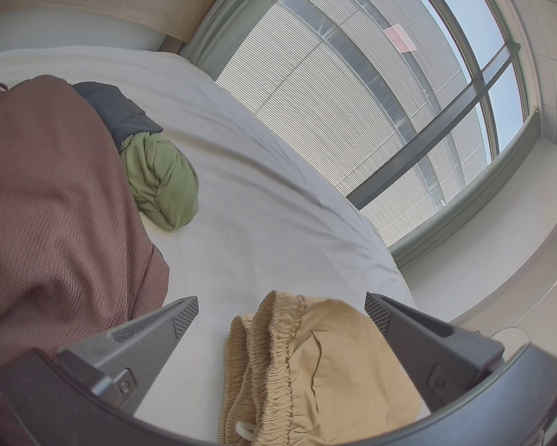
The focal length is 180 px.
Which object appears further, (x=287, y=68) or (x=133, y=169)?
(x=287, y=68)

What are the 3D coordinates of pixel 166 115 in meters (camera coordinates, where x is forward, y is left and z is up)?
(0.284, 0.228, 0.213)

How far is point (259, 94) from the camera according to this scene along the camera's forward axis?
945 mm

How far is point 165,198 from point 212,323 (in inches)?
5.46

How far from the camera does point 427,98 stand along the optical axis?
0.911 m

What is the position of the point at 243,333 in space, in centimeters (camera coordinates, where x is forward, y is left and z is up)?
(14.7, 3.2, -10.1)

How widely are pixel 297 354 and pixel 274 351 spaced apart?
0.113 feet

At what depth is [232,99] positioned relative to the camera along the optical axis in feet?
2.447

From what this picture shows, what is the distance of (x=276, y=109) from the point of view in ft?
3.327

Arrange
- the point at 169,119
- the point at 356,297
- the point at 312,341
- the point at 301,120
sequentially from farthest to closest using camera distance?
the point at 301,120 → the point at 356,297 → the point at 169,119 → the point at 312,341

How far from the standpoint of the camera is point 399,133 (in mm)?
1109

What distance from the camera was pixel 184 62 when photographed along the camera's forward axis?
1.981ft

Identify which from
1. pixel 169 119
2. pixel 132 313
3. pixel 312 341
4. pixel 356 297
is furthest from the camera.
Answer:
pixel 356 297

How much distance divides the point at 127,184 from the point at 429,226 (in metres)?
2.035

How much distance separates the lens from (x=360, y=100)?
3.186 feet

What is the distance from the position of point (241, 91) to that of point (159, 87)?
0.755 m

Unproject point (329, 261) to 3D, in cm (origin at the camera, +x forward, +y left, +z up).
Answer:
(41.4, -12.0, -9.1)

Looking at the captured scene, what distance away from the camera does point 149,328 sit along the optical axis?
5.2cm

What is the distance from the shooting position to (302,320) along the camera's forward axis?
151 mm

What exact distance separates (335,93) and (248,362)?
4.303 feet

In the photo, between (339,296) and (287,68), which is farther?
(287,68)

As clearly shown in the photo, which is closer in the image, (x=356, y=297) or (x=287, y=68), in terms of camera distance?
(x=356, y=297)

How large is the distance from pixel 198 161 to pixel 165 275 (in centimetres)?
21.2
